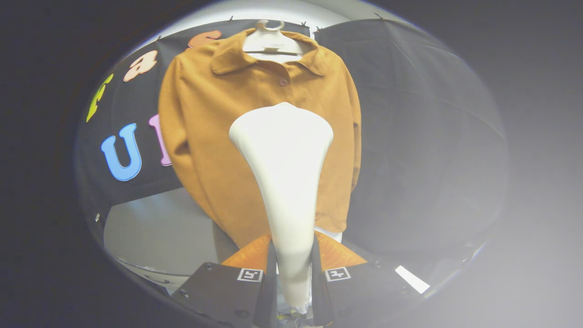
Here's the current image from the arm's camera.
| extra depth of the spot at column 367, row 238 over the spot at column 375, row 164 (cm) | 13.4 |
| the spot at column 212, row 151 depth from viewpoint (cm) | 18.2 |
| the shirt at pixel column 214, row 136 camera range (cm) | 17.7 |
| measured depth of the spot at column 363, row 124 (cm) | 66.3 |
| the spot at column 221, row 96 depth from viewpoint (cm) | 16.0 |
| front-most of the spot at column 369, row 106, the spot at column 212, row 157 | spot at column 212, row 157 |
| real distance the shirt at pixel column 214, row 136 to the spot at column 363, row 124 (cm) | 69.9 |
